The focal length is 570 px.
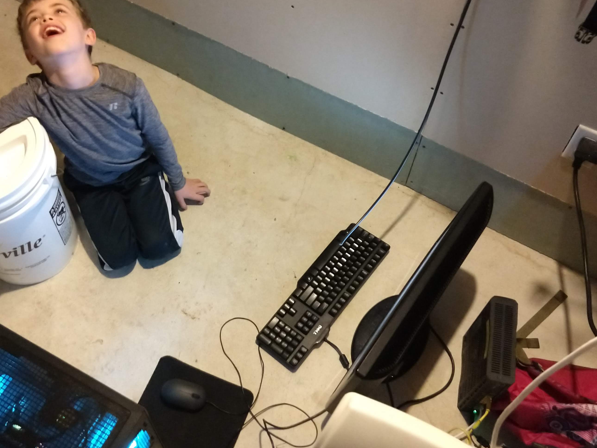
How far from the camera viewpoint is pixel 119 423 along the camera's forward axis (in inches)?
38.1

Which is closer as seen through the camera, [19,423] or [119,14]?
[19,423]

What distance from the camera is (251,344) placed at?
58.2 inches

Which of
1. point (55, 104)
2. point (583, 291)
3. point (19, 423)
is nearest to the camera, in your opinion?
point (19, 423)

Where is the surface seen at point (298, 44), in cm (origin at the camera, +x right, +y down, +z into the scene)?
(0, -48, 150)

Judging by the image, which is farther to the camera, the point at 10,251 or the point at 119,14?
the point at 119,14

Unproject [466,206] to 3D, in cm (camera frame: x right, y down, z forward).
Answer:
(30, -3, 107)

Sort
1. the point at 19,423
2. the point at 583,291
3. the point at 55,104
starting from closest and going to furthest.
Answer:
the point at 19,423, the point at 55,104, the point at 583,291

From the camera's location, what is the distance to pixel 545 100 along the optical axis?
4.17 ft

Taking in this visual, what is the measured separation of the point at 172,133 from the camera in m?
1.80

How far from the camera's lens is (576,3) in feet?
3.55

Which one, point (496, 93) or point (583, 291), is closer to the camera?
point (496, 93)

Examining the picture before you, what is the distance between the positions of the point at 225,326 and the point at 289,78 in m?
0.71

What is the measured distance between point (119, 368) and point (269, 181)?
0.68 m

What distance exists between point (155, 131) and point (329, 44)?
50cm

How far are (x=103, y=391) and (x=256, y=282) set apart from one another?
0.63 m

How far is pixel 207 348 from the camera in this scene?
1.47m

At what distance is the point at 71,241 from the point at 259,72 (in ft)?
2.38

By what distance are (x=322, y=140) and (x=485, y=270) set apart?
0.60 metres

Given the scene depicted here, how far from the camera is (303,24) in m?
1.44

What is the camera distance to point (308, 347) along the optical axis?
1.45 m

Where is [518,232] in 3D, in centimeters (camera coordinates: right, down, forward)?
(61, 2, 165)

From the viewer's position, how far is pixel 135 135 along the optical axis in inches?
54.7
